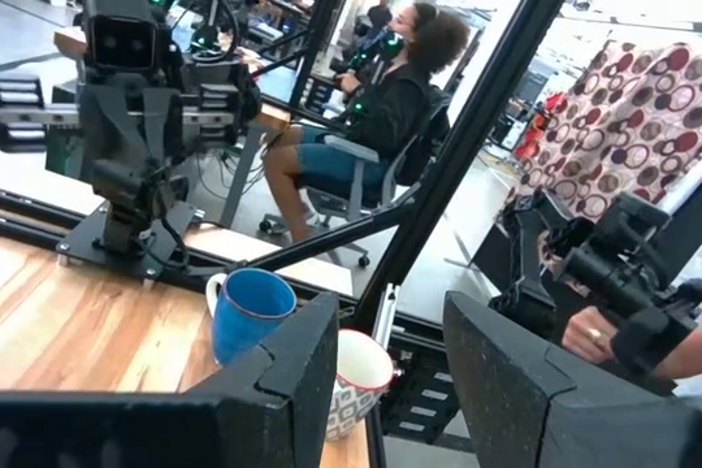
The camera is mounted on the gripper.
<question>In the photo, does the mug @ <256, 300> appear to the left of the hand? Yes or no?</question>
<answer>Yes.</answer>
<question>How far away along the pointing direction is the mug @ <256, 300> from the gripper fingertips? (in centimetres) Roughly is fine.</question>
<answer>35 centimetres.</answer>
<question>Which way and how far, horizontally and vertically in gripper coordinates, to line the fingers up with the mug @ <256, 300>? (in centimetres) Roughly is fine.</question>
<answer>13 centimetres to the left, 19 centimetres down.</answer>
